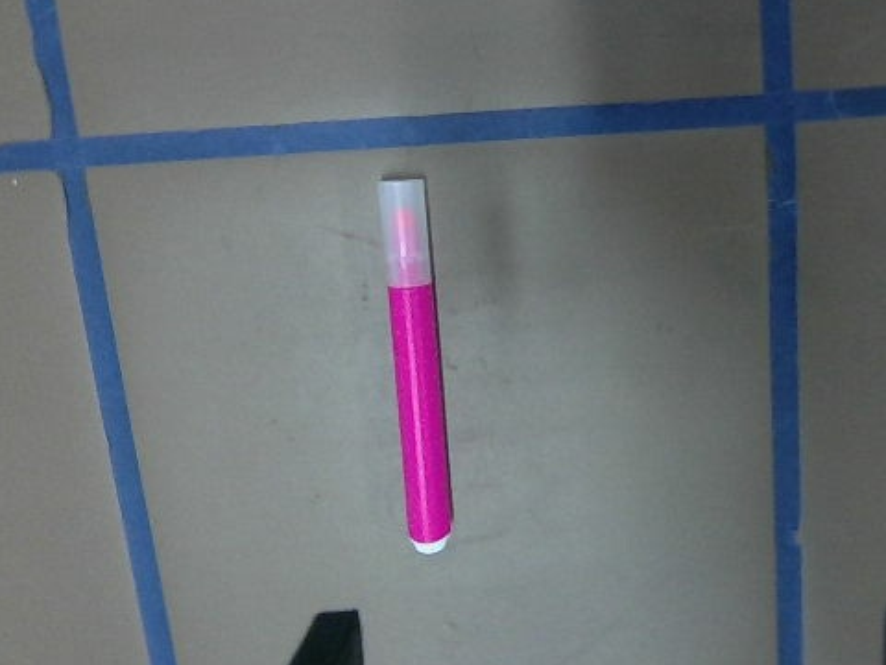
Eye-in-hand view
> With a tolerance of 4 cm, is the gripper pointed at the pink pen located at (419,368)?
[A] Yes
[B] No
[B]
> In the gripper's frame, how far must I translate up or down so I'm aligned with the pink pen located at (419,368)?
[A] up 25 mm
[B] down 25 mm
[A]
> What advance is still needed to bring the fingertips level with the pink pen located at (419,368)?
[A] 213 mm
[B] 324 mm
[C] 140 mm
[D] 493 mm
[C]
